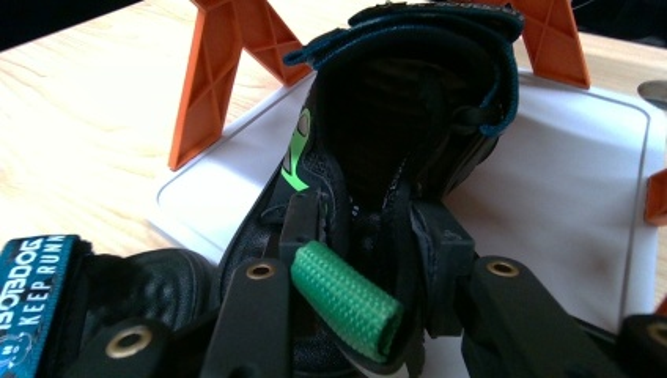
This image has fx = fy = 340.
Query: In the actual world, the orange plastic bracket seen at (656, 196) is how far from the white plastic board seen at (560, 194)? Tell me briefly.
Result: The distance is about 4.1 centimeters.
